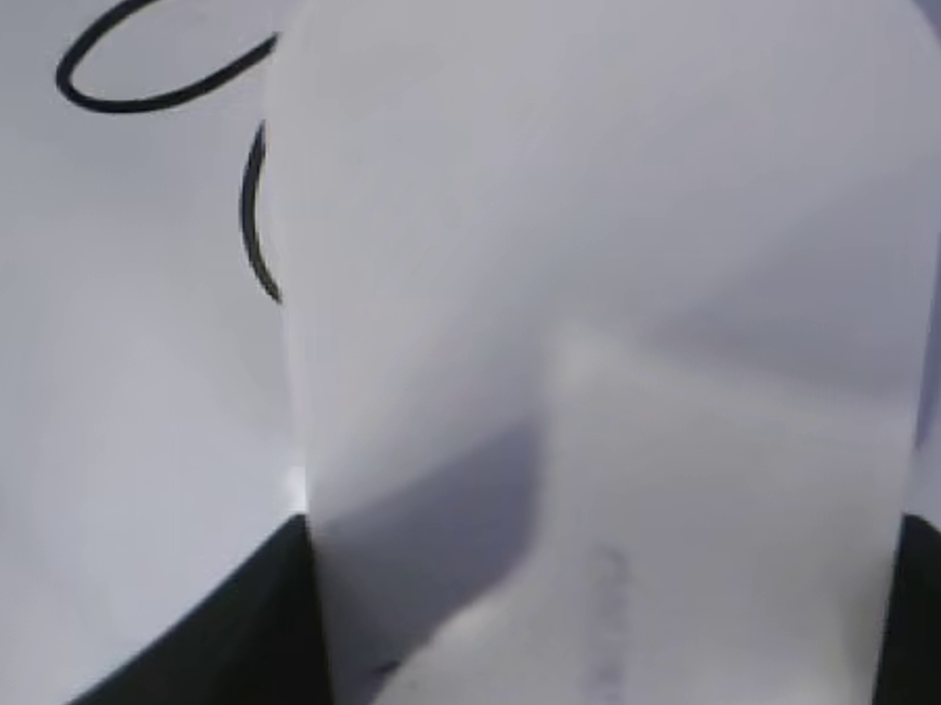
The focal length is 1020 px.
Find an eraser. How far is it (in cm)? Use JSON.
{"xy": [607, 316], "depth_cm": 9.5}
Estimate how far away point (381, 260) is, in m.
0.093
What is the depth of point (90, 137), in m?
0.167
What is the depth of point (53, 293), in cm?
17.9
